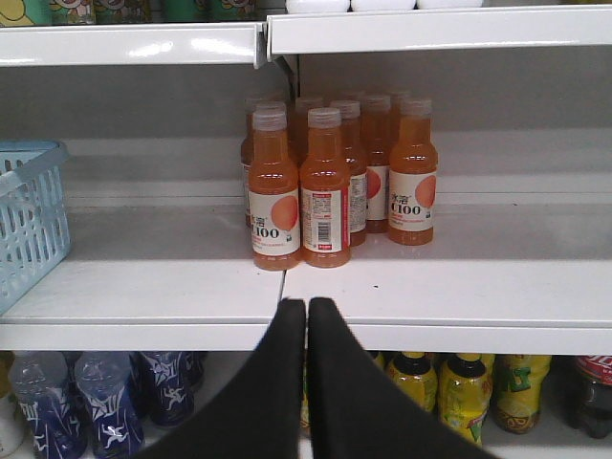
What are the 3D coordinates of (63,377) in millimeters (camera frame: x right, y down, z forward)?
(-325, 220, 650)

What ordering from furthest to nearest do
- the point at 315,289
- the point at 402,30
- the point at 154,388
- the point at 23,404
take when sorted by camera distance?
the point at 154,388, the point at 23,404, the point at 315,289, the point at 402,30

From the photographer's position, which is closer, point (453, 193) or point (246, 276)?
point (246, 276)

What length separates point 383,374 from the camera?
0.083 m

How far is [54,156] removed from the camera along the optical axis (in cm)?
58.7

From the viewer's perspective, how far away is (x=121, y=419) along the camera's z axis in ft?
2.175

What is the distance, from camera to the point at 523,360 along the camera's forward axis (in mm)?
662

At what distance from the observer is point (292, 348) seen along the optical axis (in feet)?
0.296

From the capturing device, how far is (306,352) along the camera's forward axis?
0.324 feet

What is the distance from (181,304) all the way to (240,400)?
491mm

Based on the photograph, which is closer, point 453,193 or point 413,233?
point 413,233

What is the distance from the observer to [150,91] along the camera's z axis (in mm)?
769

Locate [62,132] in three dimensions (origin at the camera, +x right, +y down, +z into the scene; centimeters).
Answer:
(-40.4, -14.0, 80.2)

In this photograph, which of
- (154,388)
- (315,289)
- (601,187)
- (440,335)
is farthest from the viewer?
(601,187)

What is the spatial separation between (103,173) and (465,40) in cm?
65.3

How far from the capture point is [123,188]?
0.830 meters

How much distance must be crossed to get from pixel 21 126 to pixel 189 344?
1.770 feet

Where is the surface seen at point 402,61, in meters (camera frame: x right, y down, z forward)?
(0.153, -0.239, 0.735)

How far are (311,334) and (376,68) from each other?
703 mm

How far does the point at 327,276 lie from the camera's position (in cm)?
58.6

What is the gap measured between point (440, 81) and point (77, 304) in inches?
23.51

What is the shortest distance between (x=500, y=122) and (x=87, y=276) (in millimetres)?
645

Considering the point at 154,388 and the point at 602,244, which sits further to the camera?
the point at 154,388
